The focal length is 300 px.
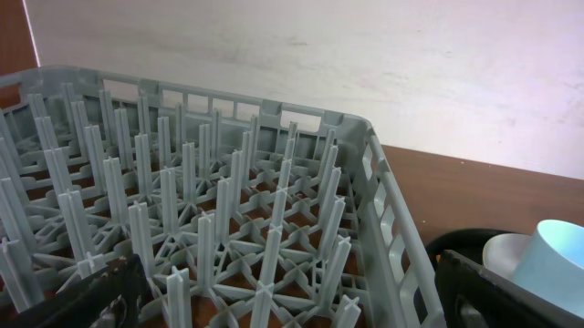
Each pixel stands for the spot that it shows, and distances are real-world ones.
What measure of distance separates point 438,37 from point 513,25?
0.411ft

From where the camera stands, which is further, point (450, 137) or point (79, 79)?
point (450, 137)

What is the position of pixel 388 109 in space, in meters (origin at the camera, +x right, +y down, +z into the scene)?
(0.192, -0.110, 0.594)

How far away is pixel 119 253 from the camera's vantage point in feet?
0.899

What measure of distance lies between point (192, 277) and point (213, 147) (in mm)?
215

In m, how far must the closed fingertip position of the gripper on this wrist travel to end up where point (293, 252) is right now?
0.217

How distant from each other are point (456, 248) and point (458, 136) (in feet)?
1.055

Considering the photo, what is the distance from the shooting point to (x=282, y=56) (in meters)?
0.559

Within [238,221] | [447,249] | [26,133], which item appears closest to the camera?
[238,221]

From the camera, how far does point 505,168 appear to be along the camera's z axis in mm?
627

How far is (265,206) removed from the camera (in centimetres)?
37.3

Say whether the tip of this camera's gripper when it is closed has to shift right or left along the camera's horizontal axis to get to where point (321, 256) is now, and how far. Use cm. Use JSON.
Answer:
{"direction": "right", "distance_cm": 3.1}

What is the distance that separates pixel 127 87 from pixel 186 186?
0.859 ft

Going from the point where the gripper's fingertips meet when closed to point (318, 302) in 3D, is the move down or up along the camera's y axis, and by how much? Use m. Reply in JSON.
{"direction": "down", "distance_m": 0.087}

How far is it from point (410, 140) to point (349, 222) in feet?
1.095

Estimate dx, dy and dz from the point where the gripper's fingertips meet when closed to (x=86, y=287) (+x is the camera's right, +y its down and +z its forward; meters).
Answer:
(-0.049, -0.004, -0.025)

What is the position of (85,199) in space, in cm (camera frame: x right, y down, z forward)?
(-24.0, 4.0, 34.0)

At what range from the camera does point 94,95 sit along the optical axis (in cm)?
44.9

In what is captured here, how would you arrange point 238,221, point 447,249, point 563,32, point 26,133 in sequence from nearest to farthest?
1. point 238,221
2. point 447,249
3. point 26,133
4. point 563,32

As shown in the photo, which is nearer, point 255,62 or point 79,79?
point 79,79

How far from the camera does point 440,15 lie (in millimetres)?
510

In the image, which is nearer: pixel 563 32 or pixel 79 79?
pixel 79 79

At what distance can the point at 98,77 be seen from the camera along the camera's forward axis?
17.63 inches

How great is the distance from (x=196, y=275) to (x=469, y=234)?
336 millimetres

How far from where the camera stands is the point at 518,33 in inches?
20.26

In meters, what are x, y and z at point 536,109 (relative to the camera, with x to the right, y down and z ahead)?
(0.478, -0.108, 0.575)

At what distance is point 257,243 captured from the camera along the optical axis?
0.314 metres
